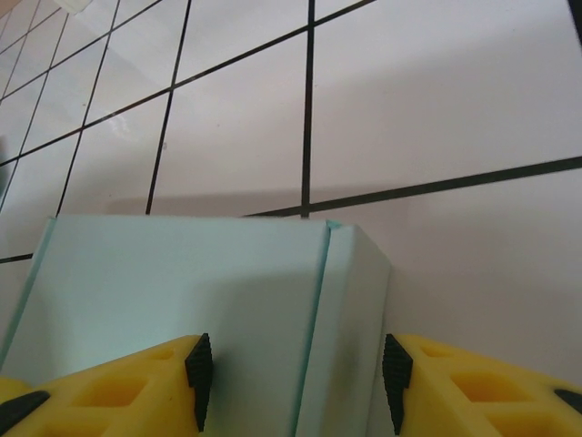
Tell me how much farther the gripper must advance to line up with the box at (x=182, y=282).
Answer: It's 2.5 centimetres.
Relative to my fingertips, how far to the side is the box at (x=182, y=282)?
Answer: Around 3.6 centimetres to the left.
